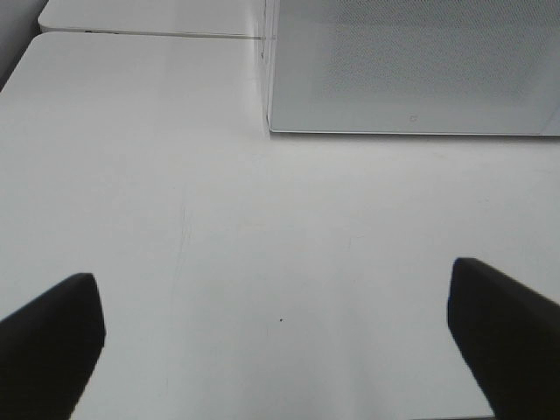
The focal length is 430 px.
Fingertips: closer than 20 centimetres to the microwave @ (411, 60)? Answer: no
